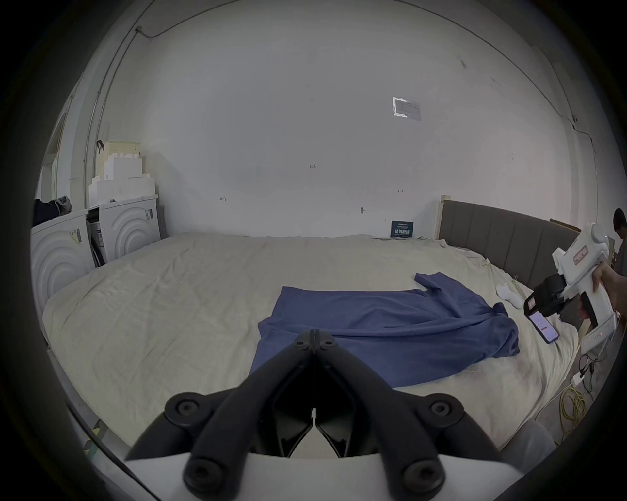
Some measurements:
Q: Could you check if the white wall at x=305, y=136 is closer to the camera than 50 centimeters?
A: no
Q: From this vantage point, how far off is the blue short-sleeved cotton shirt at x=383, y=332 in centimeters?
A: 36.2
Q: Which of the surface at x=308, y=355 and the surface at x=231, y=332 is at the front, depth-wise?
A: surface at x=308, y=355
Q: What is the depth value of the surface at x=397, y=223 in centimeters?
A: 121.9
